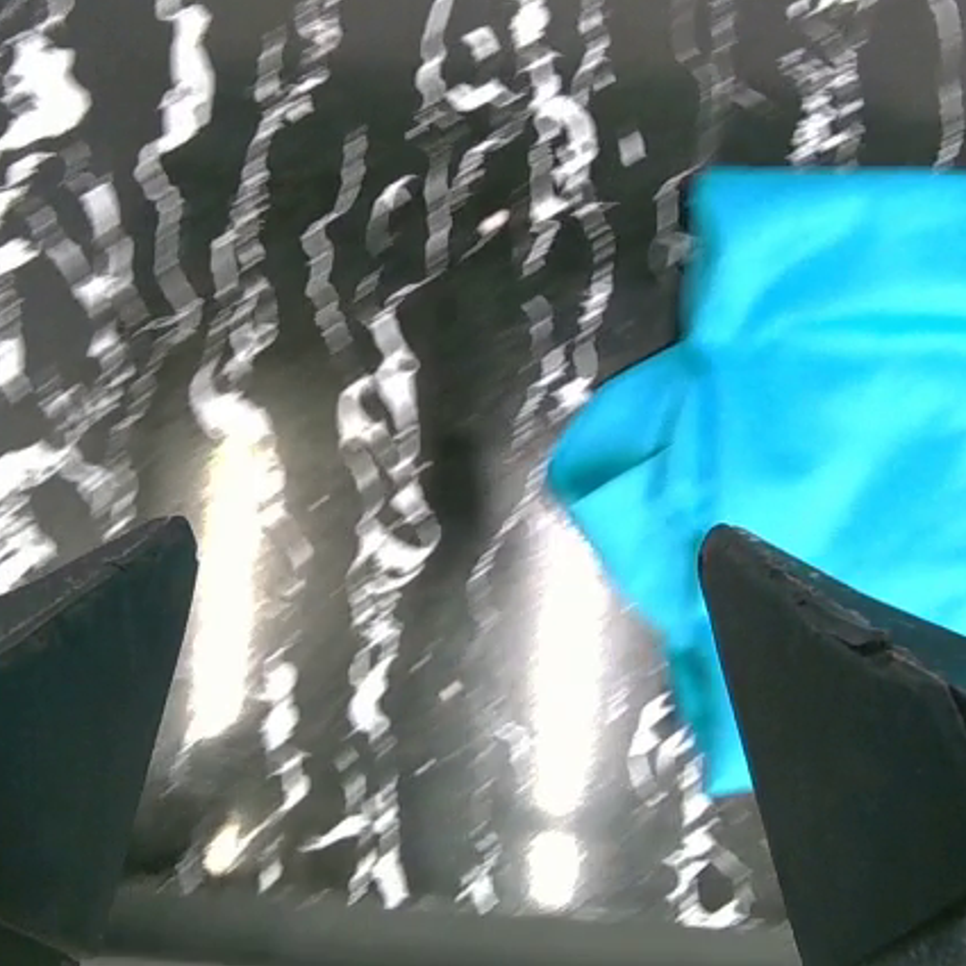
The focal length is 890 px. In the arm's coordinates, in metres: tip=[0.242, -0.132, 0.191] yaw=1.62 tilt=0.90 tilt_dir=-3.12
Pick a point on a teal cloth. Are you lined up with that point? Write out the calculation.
Teal cloth: at (919, 385)
Going straight down, the gripper lands at: (434, 504)
Offset right in the image ≈ 0.170 m
Offset up in the image ≈ 0.045 m
Image right, in the arm's axes = (cos(yaw), sin(yaw)) = (cos(1.62), sin(1.62)) = (-0.049, 0.999)
Image up, in the arm's axes = (-sin(yaw), cos(yaw)) = (-0.999, -0.049)
Move = offset right × image right + offset up × image up = 0.170 × (-0.049, 0.999) + 0.045 × (-0.999, -0.049) = (-0.053, 0.168) m
Goal = tip + move = (0.242, -0.132) + (-0.053, 0.168) = (0.189, 0.036) m
Length of the move = √((-0.053)² + 0.168²) = 0.176 m
Lined up (within 0.02 m)? 0.176 ≥ 0.02, so no
